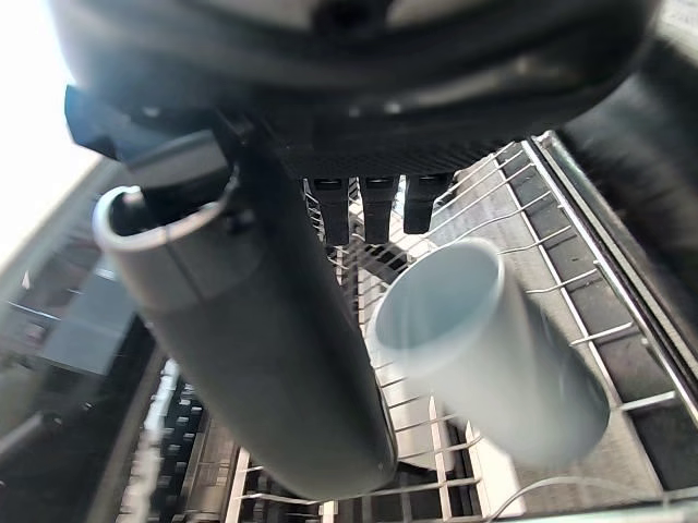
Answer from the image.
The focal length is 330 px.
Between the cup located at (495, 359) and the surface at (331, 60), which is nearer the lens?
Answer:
the surface at (331, 60)
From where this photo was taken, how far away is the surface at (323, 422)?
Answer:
roughly 0.066 m
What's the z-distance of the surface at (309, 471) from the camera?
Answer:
roughly 0.071 m
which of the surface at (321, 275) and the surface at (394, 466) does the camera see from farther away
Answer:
the surface at (394, 466)
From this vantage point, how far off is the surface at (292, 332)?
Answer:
roughly 0.058 m
